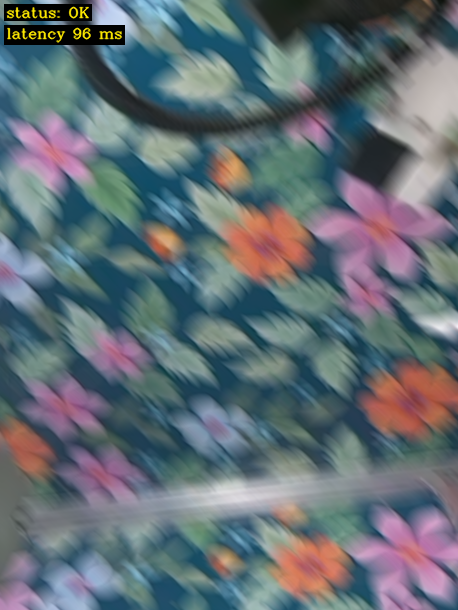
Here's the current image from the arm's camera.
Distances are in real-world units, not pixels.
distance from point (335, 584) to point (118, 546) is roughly 0.279m
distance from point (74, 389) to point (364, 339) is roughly 0.339m
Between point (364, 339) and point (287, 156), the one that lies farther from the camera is point (364, 339).
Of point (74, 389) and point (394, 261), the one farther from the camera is point (74, 389).
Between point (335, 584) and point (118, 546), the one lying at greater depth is point (118, 546).
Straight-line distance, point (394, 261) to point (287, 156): 0.163m.
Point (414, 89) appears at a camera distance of 0.269m.
